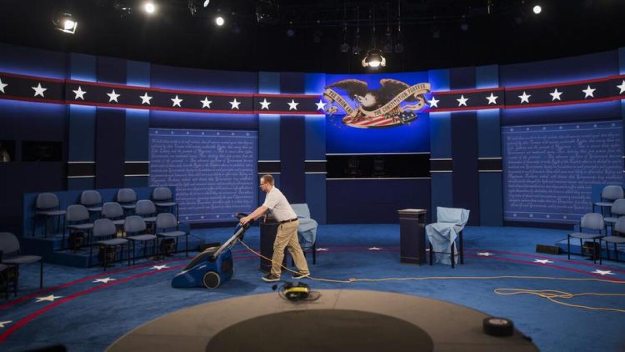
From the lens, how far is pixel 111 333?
4.48m

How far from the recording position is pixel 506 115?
40.9ft

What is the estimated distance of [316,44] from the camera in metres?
13.8

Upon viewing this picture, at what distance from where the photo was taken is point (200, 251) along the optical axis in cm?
930

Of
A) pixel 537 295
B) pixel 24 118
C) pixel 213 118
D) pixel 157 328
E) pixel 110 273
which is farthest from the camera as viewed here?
pixel 213 118

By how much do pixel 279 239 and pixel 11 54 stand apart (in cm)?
839

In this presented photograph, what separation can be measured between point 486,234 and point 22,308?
32.9 feet

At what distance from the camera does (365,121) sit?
13305 mm

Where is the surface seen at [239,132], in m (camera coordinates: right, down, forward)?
(-2.23, -1.33, 12.93)

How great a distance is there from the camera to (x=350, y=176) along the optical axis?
43.8 feet

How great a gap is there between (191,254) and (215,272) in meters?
3.20

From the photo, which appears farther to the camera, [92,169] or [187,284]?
[92,169]

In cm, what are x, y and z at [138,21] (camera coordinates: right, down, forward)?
(-495, -439, 1210)

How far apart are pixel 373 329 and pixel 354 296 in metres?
0.69

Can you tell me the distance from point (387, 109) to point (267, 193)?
768 centimetres

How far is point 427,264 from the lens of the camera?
776 cm

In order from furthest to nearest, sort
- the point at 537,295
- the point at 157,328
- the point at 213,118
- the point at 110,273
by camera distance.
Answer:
the point at 213,118 > the point at 110,273 > the point at 537,295 > the point at 157,328

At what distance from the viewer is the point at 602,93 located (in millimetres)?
10875

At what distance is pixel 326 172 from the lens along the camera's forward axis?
1331 centimetres

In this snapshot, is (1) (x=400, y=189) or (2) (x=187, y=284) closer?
(2) (x=187, y=284)

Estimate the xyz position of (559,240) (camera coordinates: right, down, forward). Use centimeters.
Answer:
(587, 152, 1010)

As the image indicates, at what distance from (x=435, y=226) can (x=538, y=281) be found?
6.11ft

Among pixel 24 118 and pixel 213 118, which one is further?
pixel 213 118
